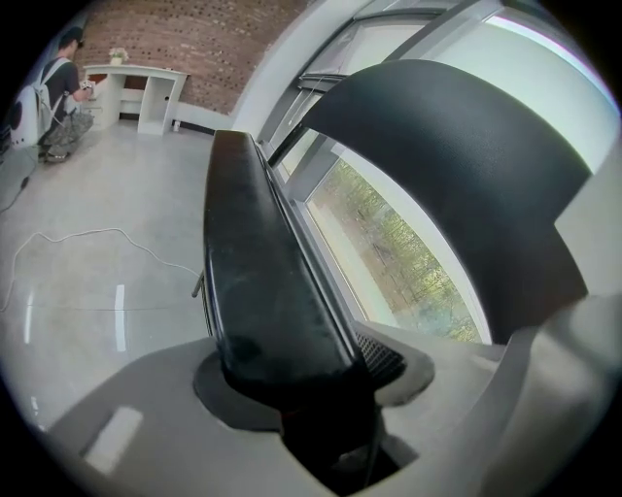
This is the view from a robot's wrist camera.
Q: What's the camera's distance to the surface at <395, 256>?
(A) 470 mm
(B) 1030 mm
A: A
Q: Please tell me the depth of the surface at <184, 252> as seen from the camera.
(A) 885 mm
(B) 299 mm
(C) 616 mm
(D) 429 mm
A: C
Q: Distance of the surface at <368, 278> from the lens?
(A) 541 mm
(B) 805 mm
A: A
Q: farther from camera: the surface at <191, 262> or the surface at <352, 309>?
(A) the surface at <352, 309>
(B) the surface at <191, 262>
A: B
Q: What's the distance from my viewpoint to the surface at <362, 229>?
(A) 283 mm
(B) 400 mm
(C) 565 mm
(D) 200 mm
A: C
